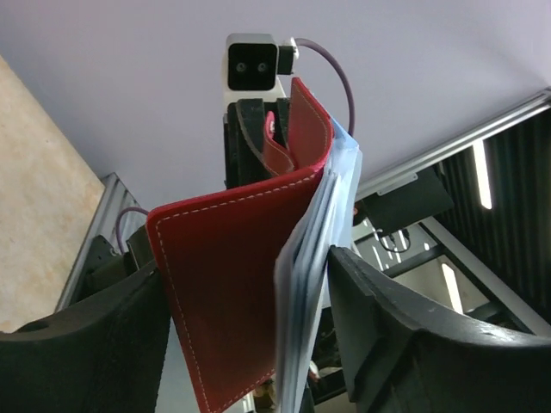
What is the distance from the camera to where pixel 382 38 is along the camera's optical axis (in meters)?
0.71

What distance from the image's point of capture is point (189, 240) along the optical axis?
0.371 feet

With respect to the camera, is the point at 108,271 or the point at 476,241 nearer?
the point at 108,271

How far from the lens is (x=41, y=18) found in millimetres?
571

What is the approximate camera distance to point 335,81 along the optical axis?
0.73 m

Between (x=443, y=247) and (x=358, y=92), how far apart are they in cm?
433.6

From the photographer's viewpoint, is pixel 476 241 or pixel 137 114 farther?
pixel 476 241

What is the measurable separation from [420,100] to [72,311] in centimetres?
83.1

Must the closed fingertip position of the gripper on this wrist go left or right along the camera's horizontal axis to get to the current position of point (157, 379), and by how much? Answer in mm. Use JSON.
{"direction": "left", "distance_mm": 30}

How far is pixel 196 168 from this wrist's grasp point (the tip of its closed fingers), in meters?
0.64

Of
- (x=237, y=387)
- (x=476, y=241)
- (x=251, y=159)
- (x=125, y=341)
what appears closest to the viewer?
(x=125, y=341)

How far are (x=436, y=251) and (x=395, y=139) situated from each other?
4303 millimetres

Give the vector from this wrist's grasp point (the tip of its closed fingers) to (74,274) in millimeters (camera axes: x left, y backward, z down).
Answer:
(257, -324, 69)

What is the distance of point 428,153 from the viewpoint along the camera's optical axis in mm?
868

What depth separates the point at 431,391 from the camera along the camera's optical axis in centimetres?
6.9

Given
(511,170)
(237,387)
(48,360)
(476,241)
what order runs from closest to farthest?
(48,360) < (237,387) < (511,170) < (476,241)

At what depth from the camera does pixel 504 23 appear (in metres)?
0.74

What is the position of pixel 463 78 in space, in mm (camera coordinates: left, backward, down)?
(-391, -788, -266)

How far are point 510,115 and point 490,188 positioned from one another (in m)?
3.07

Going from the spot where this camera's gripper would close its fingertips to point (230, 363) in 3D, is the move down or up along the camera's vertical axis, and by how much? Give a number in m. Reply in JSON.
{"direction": "down", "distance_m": 0.038}

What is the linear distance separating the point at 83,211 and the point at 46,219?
10.0 centimetres

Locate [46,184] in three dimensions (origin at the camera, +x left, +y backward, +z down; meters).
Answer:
(0.325, -0.509, -0.031)

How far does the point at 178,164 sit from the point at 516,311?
425.0cm

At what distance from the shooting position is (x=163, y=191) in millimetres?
779

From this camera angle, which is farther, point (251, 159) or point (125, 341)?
point (251, 159)

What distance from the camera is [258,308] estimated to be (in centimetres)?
13.3

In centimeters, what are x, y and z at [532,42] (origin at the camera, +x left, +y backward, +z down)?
(-52.5, -77.9, -33.6)
